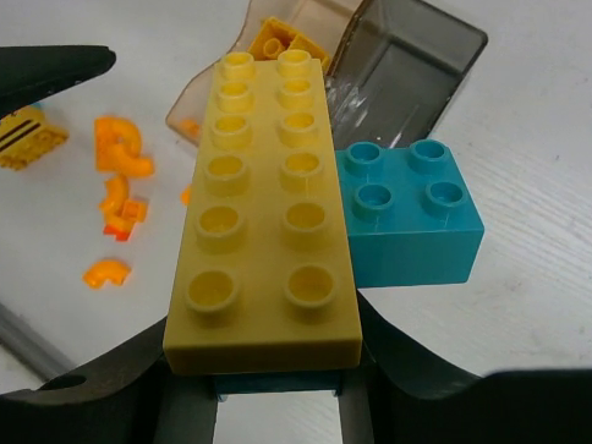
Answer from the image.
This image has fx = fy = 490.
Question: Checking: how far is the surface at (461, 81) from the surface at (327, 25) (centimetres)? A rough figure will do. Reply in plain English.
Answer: Straight-line distance, the surface at (461, 81) to the surface at (327, 25): 12 cm.

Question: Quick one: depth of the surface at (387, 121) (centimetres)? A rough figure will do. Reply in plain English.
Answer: The depth of the surface at (387, 121) is 37 cm.

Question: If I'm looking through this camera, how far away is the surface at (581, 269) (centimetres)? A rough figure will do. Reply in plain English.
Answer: The camera sees the surface at (581, 269) at a depth of 33 cm.

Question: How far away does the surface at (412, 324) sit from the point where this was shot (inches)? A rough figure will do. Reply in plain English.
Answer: The camera is separated from the surface at (412, 324) by 14 in.

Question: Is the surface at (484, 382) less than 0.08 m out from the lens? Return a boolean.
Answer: True

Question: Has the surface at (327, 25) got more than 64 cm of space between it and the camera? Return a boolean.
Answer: False

